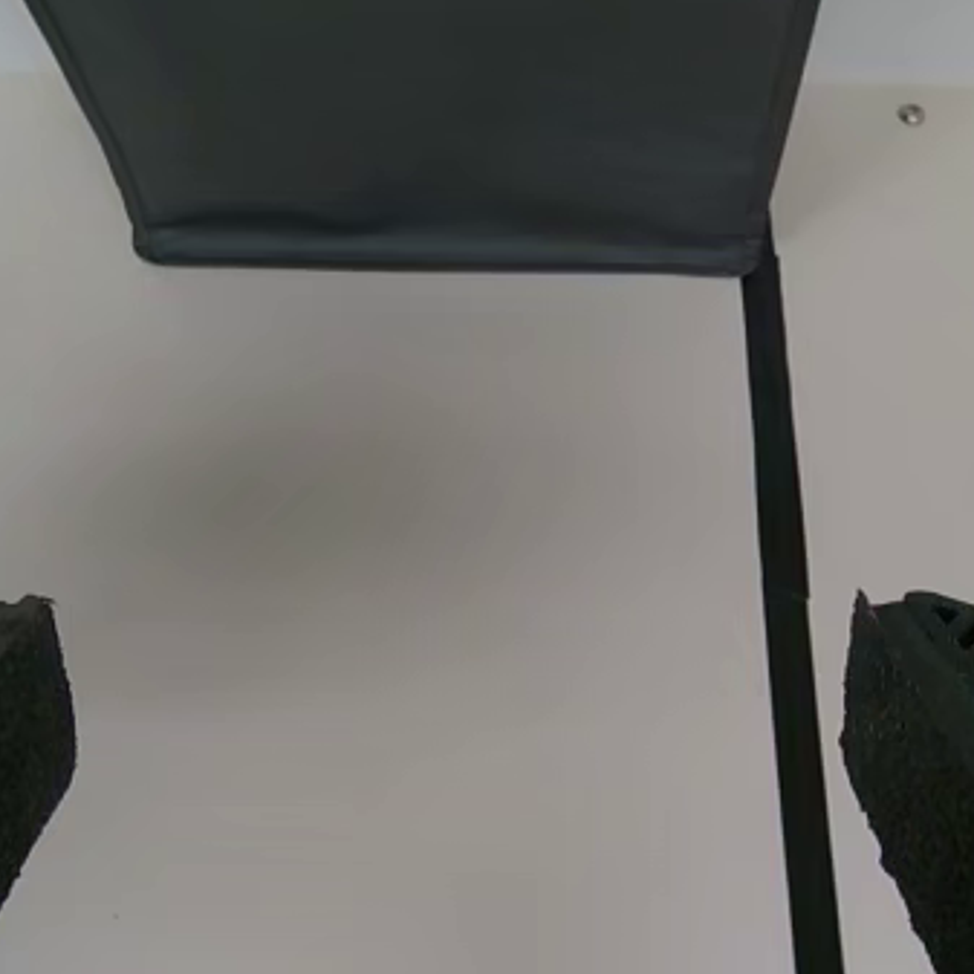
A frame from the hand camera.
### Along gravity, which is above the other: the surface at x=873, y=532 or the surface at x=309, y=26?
The surface at x=309, y=26

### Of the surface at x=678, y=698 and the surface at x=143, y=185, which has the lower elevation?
The surface at x=678, y=698

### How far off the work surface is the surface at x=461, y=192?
4.2 cm

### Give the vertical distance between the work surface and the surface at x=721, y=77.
10.7 cm

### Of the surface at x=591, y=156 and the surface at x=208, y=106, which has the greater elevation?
The surface at x=208, y=106

